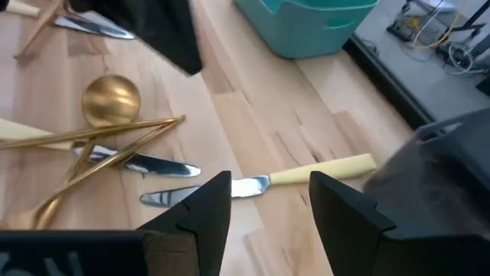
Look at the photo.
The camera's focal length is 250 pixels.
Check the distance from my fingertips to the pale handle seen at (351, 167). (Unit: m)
0.171 m

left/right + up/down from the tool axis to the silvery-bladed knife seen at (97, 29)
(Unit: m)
0.195 m left, then 0.074 m up

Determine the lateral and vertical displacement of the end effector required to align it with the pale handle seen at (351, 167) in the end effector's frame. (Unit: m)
0.092 m right, then 0.061 m down

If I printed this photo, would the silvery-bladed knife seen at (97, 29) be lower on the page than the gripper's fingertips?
no

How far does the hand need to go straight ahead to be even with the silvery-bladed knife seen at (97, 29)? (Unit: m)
0.228 m

